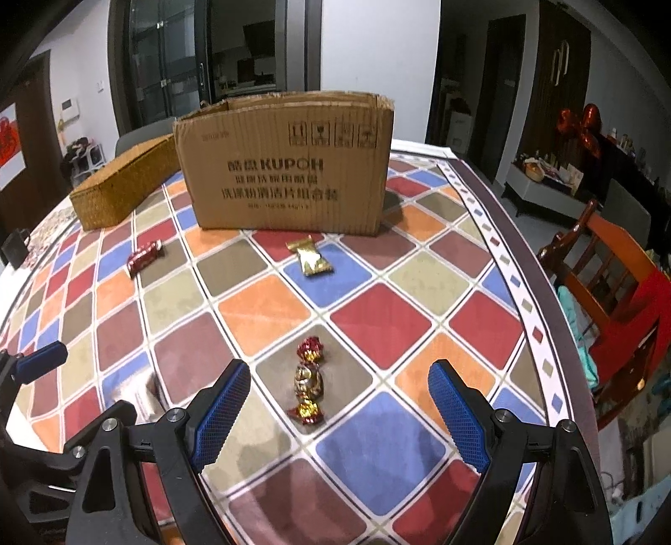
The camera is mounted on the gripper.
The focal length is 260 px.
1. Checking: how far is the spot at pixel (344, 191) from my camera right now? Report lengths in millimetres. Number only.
254
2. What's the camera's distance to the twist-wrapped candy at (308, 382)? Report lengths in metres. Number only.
0.163
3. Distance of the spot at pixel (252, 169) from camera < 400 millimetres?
yes
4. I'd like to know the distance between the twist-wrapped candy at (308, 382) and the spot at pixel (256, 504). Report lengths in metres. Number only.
0.095
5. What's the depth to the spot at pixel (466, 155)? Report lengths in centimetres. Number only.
291.6
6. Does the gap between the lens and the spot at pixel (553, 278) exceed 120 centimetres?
no
